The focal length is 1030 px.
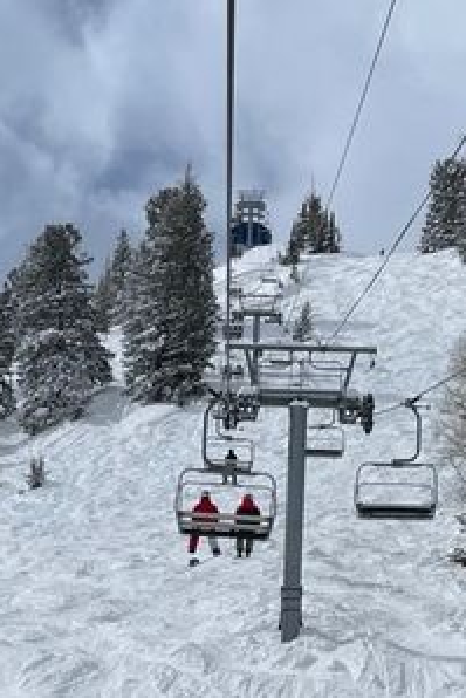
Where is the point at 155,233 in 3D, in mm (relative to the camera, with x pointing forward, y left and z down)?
(69564, 5193, -7610)

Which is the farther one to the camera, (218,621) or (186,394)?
(186,394)

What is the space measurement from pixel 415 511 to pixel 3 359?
5248 cm

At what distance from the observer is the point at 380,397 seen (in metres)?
55.6

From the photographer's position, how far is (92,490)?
45732mm

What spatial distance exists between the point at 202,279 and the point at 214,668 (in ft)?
140

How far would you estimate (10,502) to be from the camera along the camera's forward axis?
46.0 meters

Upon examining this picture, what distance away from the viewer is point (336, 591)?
90.4 ft

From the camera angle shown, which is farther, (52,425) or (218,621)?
(52,425)

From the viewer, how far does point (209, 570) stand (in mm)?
30471

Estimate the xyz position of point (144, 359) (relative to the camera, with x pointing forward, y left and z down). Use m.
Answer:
(59.10, 5.13, 0.67)

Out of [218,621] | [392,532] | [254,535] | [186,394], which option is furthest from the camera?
[186,394]

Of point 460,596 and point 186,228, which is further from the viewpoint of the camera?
point 186,228

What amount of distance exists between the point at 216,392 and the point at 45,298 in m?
40.9

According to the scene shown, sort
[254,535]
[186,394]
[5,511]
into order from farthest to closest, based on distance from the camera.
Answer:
[186,394]
[5,511]
[254,535]

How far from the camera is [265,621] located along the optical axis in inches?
967

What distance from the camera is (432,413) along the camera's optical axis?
50.6 m

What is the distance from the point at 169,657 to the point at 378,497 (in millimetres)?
5866

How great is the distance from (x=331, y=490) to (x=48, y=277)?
26537mm

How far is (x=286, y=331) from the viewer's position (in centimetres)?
7589

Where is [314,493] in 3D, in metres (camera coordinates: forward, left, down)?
(42.88, -3.43, 6.08)

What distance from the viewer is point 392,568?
30596 millimetres

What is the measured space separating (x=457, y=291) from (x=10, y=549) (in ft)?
171
